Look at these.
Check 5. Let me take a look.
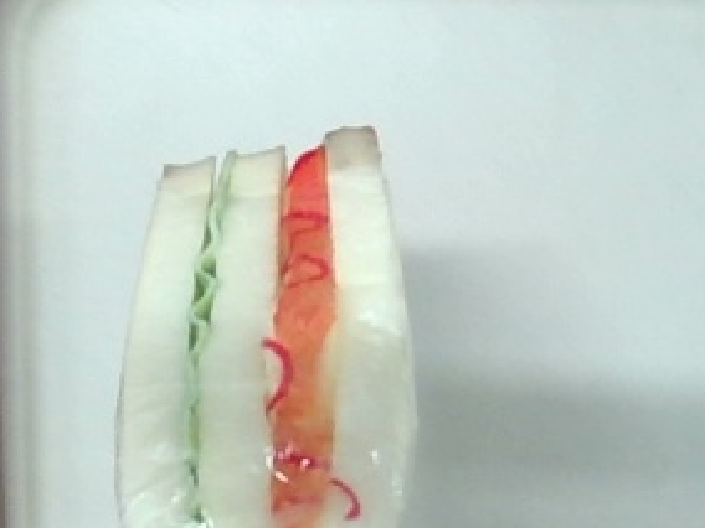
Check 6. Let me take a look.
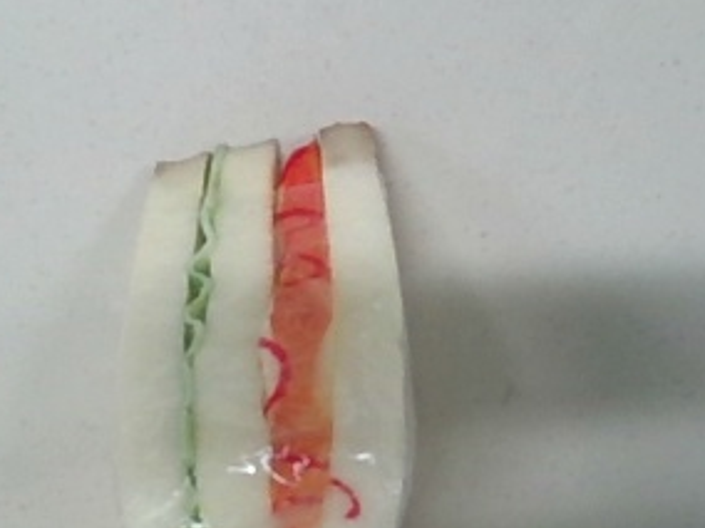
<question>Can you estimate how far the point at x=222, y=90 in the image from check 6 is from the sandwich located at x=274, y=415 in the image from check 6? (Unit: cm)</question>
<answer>8.2 cm.</answer>
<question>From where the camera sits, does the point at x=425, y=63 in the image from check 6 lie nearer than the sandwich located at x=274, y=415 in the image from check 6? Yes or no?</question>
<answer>No.</answer>
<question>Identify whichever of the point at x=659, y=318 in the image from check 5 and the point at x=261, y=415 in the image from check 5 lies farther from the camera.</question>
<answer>The point at x=659, y=318 in the image from check 5.</answer>
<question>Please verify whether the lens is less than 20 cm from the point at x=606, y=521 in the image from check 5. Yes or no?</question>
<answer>No.</answer>
